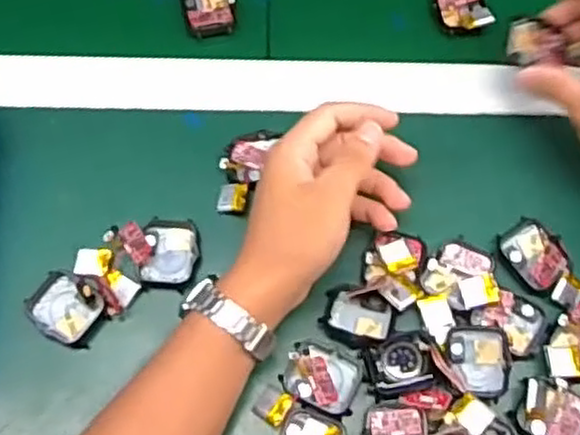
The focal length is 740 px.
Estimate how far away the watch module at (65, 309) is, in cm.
46.6
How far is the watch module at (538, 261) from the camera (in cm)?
48.2
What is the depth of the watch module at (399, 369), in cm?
45.2
